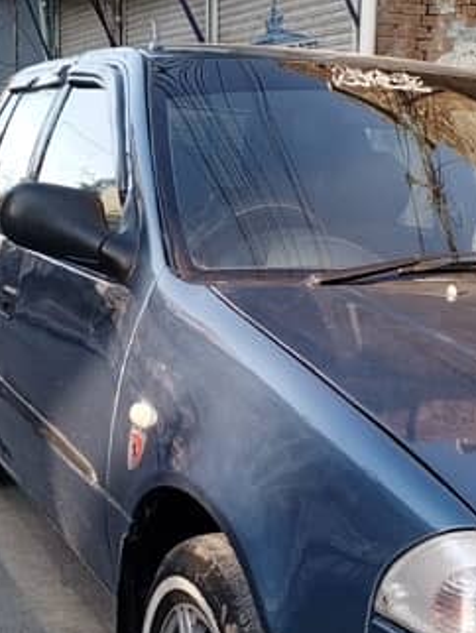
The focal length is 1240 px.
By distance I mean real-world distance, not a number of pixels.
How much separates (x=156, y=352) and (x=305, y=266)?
0.47m

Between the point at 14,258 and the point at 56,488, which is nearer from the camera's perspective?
the point at 56,488

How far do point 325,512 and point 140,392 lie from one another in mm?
897

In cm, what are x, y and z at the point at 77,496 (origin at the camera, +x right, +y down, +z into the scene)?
(-43, 49, 337)

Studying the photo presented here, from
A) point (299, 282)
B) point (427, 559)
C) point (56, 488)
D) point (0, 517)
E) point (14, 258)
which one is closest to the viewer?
point (427, 559)

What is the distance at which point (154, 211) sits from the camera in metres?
3.19

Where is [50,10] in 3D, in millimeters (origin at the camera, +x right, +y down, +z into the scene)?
(-3192, -5192, 21813)

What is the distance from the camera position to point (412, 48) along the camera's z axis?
9777 mm

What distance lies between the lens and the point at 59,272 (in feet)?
12.2

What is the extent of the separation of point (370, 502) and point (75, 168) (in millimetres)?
2180

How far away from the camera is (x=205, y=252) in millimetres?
3090

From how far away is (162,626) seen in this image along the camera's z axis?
2802 millimetres

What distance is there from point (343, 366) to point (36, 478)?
5.76 feet

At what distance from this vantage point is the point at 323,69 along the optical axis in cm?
381

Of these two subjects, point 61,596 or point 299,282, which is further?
point 61,596

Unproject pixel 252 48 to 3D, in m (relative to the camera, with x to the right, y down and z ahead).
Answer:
(0.05, -0.82, 3.88)

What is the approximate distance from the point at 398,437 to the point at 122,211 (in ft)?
4.65

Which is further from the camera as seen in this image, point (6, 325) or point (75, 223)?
point (6, 325)

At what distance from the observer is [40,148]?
14.5 feet

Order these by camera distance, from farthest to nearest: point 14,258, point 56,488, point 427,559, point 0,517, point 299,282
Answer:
point 0,517 > point 14,258 > point 56,488 > point 299,282 > point 427,559

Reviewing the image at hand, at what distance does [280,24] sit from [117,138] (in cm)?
869

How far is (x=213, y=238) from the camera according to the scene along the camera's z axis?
3.13 m

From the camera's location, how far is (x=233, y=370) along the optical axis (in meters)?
2.57
